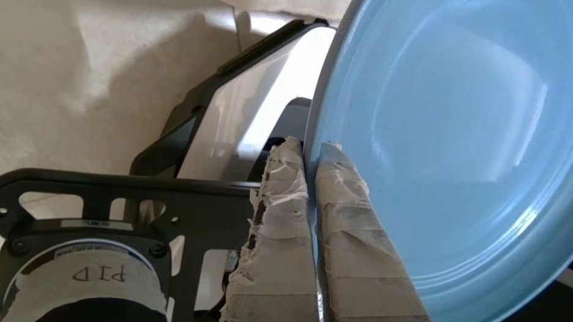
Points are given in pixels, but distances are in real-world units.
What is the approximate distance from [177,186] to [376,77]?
0.536 feet

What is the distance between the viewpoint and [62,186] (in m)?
0.248

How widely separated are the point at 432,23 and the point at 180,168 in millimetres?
414

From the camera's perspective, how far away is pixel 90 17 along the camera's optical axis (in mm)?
606

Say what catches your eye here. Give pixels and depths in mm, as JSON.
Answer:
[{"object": "white label", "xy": [85, 275], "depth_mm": 208}]

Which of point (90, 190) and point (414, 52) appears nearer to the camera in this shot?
point (414, 52)

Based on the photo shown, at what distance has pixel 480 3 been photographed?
162mm

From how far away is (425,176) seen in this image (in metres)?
0.191

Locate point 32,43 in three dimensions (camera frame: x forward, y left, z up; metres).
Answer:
(0.588, 0.379, 0.177)

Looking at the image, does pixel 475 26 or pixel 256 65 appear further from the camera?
pixel 256 65

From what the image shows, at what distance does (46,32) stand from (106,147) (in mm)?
196

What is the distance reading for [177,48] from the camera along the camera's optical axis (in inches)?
26.34

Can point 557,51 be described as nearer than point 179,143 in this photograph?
Yes

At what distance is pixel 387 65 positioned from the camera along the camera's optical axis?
0.159 m

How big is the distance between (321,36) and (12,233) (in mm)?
408

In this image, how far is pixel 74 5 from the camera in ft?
1.945

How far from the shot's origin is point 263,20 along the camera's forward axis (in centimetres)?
71.4

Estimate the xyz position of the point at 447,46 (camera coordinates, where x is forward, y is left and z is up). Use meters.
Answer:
(0.167, -0.066, 0.047)
